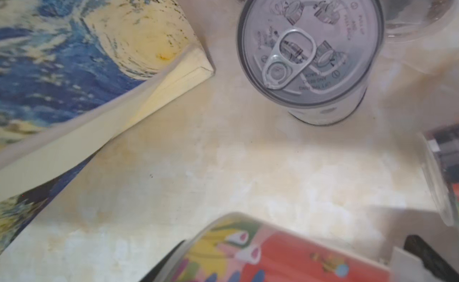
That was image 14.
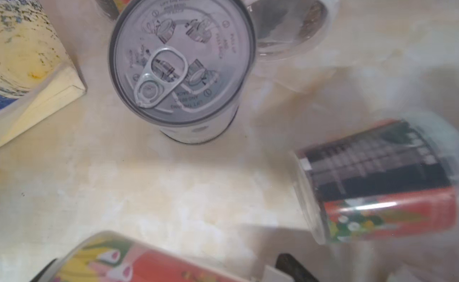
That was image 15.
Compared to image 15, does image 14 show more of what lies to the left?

yes

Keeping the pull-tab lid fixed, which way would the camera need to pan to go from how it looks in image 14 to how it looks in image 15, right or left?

right

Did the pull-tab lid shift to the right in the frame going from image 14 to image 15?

no

